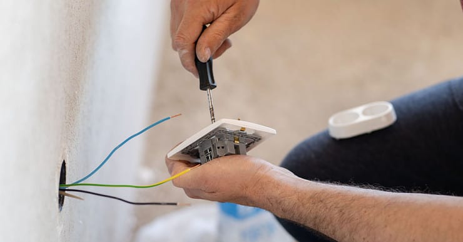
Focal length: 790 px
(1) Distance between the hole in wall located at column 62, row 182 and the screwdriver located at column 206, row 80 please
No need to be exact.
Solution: 31 cm
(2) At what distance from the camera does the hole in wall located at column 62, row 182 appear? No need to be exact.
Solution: 96 cm
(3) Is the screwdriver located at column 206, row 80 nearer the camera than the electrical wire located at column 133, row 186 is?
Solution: no
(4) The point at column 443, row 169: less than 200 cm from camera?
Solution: yes
